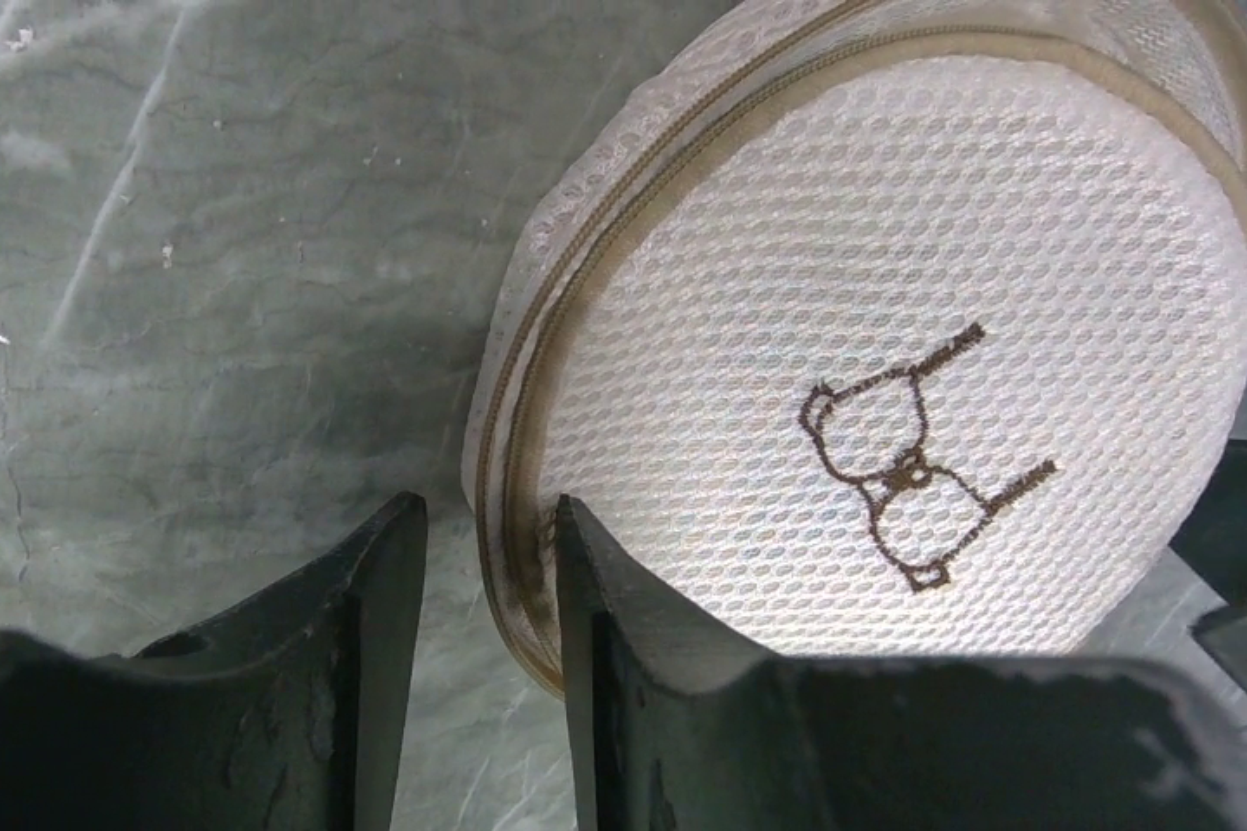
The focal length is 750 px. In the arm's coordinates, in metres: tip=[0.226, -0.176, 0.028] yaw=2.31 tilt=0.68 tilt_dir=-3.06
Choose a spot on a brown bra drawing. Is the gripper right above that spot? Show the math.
Brown bra drawing: pixel (903, 457)
Where the gripper would land: (488, 507)
Gap right in the image ≈ 0.076 m
Gap up in the image ≈ 0.011 m
Image right, in the arm's axes = (cos(yaw), sin(yaw)) = (cos(2.31), sin(2.31)) = (-0.674, 0.739)
Image up, in the arm's axes = (-sin(yaw), cos(yaw)) = (-0.739, -0.674)
Move = gap right × image right + gap up × image up = 0.076 × (-0.674, 0.739) + 0.011 × (-0.739, -0.674) = (-0.059, 0.049) m
Goal = tip + move = (0.226, -0.176) + (-0.059, 0.049) = (0.167, -0.127) m
Distance to move = √((-0.059)² + 0.049²) = 0.077 m
Lined up (within 0.02 m)? 0.077 ≥ 0.02, so no
